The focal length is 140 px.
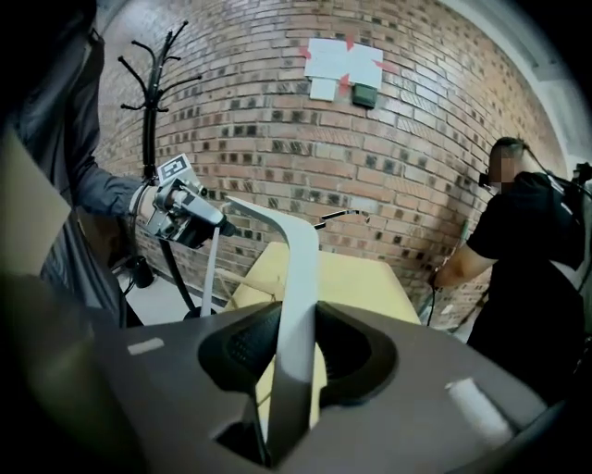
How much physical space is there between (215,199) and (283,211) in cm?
36.5

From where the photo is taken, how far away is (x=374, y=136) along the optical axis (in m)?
0.42

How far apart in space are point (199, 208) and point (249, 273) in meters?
0.31

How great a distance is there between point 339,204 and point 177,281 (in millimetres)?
1016

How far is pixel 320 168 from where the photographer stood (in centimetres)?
50.9

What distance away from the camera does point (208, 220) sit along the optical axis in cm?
21.1

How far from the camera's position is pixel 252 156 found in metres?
0.53

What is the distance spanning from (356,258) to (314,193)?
0.36m

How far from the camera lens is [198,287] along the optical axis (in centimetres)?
101.9

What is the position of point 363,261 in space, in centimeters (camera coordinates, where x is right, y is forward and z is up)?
(30.4, 61.9, -13.0)

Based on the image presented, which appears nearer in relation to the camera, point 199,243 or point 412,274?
point 199,243

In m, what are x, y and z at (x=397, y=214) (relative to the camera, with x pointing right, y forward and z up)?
(0.422, 0.524, 0.084)

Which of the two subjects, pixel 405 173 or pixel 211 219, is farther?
pixel 405 173

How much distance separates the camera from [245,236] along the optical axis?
699 millimetres

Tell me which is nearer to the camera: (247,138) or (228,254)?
(247,138)

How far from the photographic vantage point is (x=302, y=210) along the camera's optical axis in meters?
0.59

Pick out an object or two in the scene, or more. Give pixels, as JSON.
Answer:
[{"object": "hanger", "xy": [299, 277]}, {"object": "black coat rack", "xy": [153, 93]}]

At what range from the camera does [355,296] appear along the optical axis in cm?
42.5
